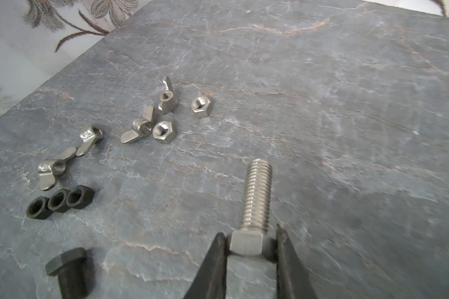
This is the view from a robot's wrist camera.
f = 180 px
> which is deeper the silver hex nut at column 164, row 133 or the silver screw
silver hex nut
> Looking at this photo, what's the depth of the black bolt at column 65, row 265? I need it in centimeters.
15.9
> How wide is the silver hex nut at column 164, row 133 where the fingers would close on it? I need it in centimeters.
2.8
